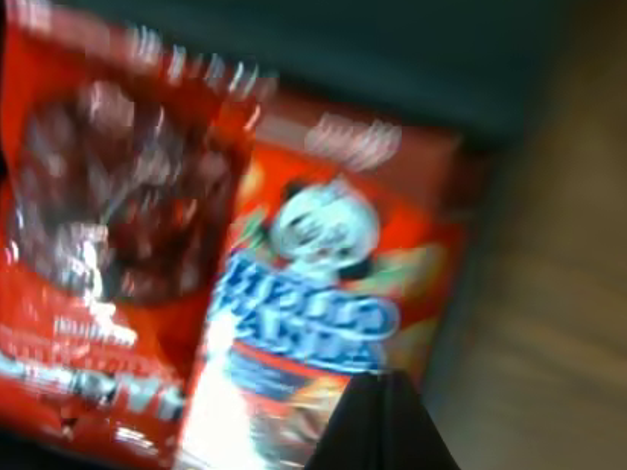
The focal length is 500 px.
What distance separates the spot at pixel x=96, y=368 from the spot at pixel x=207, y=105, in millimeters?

113 millimeters

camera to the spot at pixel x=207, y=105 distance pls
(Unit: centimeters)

18.5 centimeters

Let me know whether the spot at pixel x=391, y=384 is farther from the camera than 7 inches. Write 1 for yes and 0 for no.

0

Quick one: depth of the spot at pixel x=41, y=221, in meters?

0.190 meters

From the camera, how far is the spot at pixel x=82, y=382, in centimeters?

21.1 centimeters

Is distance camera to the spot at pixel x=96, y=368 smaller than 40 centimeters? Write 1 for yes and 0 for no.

1

